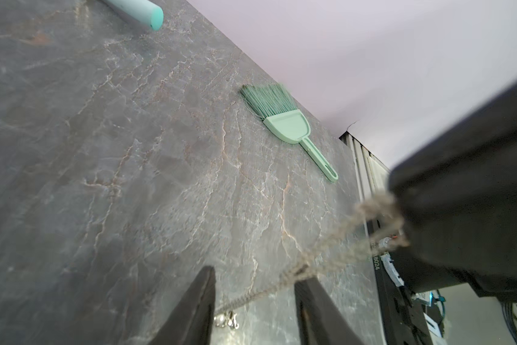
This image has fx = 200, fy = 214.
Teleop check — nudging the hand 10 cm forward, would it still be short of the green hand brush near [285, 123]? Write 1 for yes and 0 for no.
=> 1
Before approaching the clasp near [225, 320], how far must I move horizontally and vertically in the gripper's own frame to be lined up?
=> You'd move 1.6 cm left and 5.7 cm down.
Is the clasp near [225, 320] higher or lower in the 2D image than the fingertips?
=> In the 2D image, the clasp near [225, 320] appears lower than the fingertips.
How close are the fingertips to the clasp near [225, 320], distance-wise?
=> My estimate: 6.1 cm.
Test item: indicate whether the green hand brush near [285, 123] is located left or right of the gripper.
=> right
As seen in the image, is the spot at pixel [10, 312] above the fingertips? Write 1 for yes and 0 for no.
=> 0.
